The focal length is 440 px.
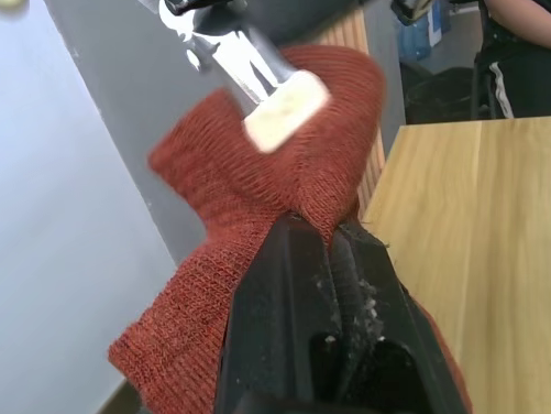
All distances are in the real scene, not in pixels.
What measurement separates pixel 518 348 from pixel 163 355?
25.3 centimetres

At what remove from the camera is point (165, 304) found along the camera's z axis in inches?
3.82

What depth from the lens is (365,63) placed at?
110 mm

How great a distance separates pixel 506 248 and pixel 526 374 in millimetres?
109

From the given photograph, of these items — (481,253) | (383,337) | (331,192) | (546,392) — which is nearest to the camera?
(383,337)

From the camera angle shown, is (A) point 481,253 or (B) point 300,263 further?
(A) point 481,253

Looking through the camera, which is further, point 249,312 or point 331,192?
point 331,192

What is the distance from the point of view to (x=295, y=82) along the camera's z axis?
11.1 centimetres

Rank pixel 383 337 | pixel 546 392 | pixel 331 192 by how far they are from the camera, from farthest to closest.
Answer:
1. pixel 546 392
2. pixel 331 192
3. pixel 383 337

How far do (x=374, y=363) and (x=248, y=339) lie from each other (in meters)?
0.018

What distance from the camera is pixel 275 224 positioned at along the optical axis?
91 mm

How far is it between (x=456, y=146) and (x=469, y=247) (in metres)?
0.152

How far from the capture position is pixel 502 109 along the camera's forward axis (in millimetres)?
939

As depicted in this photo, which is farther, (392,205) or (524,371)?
(392,205)

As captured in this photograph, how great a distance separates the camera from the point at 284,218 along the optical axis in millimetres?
92

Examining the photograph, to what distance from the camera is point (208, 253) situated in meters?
0.102

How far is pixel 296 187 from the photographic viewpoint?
0.325ft

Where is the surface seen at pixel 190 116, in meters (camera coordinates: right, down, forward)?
(-0.022, -0.024, 0.113)

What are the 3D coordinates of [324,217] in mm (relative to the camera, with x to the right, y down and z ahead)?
(10, 2, 92)

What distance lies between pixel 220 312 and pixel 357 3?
10.3 cm

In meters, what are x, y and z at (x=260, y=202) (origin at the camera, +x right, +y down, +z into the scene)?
(-0.004, -0.001, 0.103)

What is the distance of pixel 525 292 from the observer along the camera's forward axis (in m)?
0.296
